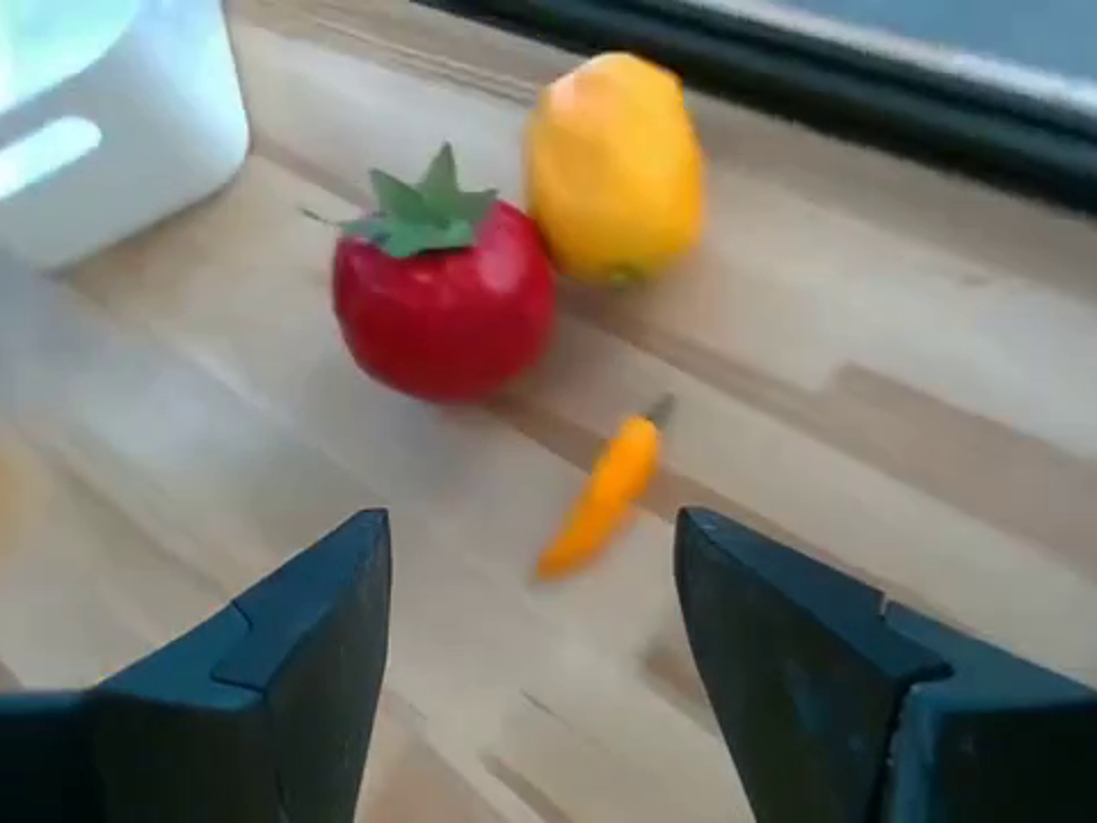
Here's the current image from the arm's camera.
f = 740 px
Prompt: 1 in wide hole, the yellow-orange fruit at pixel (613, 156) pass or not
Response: No

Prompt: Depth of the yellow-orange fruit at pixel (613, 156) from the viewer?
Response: Around 8.2 in

